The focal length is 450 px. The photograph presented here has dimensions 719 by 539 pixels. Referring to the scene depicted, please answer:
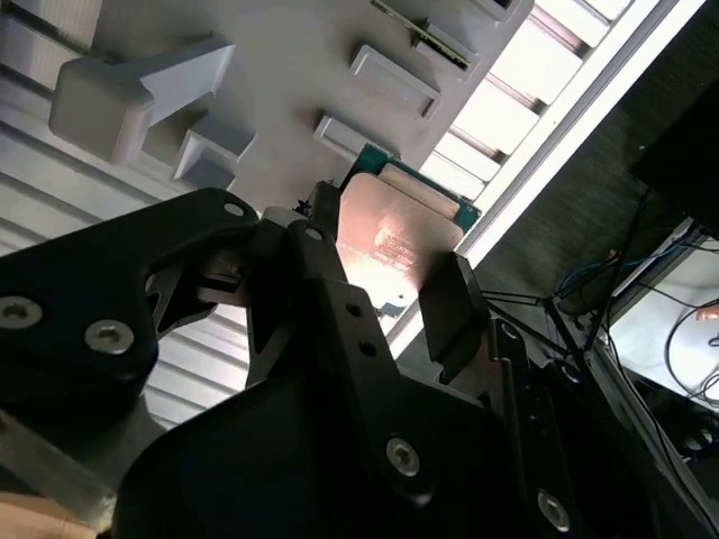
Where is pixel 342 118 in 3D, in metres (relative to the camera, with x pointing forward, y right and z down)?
(0.290, -0.010, -0.097)

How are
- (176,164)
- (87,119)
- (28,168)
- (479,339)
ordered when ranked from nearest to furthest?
(479,339)
(87,119)
(176,164)
(28,168)

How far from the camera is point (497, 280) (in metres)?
1.360

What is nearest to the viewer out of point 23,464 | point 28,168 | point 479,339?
point 23,464

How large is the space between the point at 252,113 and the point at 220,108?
21 millimetres

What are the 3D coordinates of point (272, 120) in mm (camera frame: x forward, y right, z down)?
(294, -56, -97)

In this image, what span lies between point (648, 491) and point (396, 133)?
0.824ft

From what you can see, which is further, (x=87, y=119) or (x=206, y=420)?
(x=87, y=119)

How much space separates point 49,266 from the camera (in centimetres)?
6.8

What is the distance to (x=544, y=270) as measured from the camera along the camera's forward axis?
4.383 ft

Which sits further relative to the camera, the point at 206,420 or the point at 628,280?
the point at 628,280

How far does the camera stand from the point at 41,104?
0.978ft

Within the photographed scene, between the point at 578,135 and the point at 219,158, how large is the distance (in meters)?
0.245

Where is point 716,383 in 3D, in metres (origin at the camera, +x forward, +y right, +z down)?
(1.373, 1.118, 0.363)

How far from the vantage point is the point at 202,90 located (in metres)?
0.262

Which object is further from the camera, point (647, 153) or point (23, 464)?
point (647, 153)

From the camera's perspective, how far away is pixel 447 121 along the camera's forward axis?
11.43 inches

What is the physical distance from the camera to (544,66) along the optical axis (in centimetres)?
27.7

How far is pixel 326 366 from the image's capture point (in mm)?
76

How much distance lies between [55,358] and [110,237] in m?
0.029

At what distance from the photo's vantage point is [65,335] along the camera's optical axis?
2.38 inches

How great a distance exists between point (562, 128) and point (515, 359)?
0.818 feet

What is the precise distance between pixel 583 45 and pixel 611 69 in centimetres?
2.5
